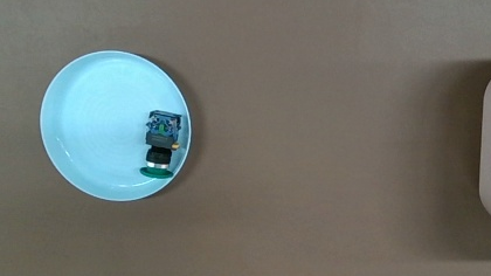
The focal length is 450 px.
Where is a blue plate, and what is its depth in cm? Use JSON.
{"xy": [92, 117], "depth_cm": 56.4}
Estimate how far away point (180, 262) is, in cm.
59.7
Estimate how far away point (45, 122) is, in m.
0.554
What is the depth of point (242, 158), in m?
0.569
